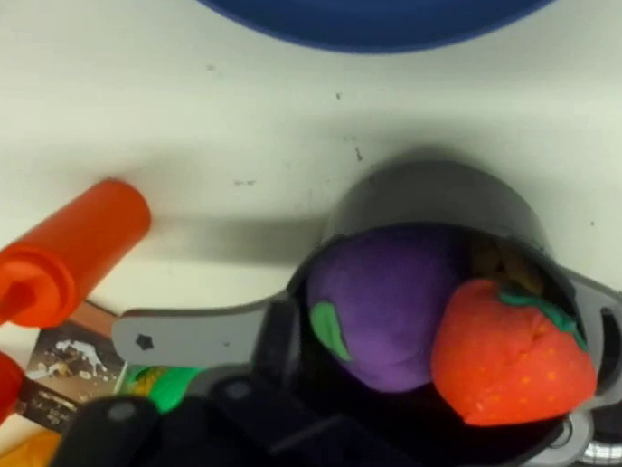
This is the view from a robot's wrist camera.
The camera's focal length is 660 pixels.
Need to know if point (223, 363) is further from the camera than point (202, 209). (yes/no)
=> no
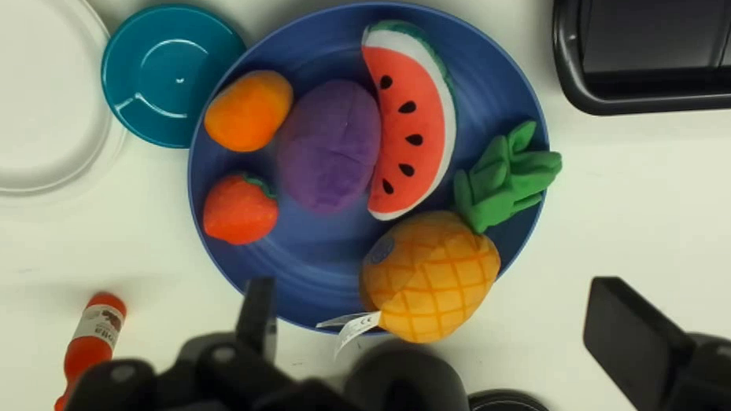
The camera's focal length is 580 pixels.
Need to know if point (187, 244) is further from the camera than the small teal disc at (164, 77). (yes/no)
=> yes
